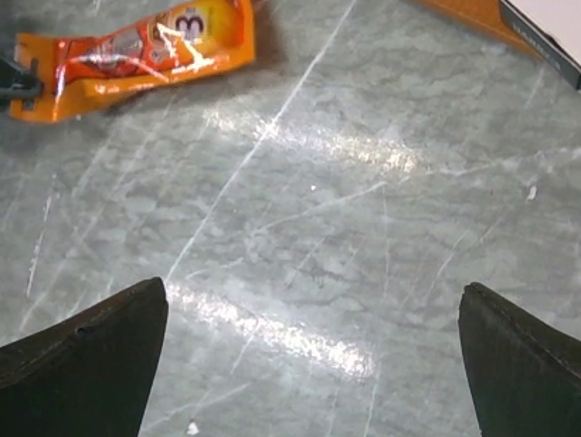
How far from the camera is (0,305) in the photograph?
46.0 cm

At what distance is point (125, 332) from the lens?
0.402 ft

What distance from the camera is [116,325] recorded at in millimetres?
118

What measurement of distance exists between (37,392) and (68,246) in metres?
0.367

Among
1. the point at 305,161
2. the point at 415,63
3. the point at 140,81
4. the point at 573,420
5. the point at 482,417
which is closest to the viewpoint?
the point at 573,420

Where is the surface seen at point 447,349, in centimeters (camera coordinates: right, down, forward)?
(8.9, 7.4, 31.0)

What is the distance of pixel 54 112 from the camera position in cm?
39.8

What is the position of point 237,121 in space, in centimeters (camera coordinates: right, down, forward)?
(-3.5, -6.5, 37.5)

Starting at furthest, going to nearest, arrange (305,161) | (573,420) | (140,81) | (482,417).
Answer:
(140,81) → (305,161) → (482,417) → (573,420)

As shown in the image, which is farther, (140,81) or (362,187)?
(140,81)

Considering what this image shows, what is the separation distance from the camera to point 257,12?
1.223 feet

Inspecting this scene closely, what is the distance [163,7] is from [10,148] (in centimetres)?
17.4

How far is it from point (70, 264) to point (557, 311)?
340 millimetres

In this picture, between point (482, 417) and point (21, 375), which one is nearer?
point (21, 375)

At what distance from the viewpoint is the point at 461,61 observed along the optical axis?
0.314m

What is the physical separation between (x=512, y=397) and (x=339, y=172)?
0.820 ft

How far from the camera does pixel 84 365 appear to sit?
0.338 ft

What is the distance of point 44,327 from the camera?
1.438 feet

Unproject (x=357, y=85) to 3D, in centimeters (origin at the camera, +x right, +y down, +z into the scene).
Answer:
(4.2, -8.1, 34.0)

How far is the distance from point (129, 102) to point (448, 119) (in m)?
0.231

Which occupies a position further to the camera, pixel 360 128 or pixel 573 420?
pixel 360 128

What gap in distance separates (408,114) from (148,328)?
233mm

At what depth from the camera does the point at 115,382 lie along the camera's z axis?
0.117 m
